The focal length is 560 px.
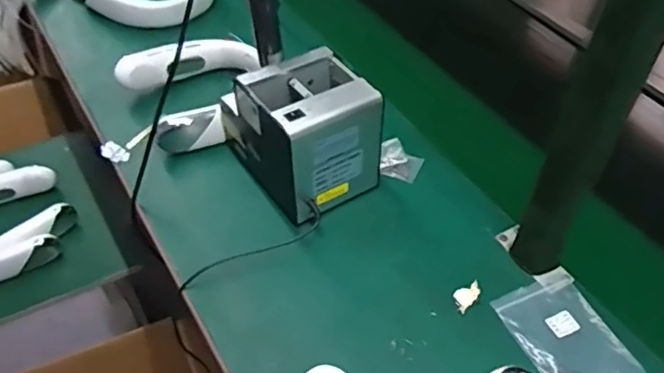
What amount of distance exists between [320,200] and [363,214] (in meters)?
0.06

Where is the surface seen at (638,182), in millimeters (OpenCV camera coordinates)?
(714, -9, 1249)

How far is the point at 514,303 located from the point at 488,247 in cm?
8.4

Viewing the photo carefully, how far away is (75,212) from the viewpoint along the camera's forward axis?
1.04 metres

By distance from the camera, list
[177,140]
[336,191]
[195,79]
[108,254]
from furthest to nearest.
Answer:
[108,254] → [195,79] → [177,140] → [336,191]

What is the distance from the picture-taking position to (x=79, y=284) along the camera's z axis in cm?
101.0

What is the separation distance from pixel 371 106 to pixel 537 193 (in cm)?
20.7

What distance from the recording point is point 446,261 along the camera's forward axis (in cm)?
66.0

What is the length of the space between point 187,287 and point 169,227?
0.15 m

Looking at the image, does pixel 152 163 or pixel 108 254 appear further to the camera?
pixel 108 254

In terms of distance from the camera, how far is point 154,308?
1.45m

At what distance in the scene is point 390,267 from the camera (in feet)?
2.17

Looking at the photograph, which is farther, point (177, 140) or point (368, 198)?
point (177, 140)

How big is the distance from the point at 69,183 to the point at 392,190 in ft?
2.25

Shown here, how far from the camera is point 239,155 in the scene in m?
0.80

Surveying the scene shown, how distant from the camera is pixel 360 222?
0.70m

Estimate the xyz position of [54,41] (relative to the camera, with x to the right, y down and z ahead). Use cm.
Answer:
(-45.3, -23.4, 100.5)

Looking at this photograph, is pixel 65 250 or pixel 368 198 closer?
pixel 368 198

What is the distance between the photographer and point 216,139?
789 mm

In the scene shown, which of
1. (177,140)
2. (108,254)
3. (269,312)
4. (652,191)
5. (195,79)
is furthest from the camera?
(652,191)

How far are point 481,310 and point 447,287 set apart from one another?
0.05 metres

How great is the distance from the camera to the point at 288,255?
2.176ft

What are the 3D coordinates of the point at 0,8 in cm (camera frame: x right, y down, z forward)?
(-89.5, -47.7, 168.1)
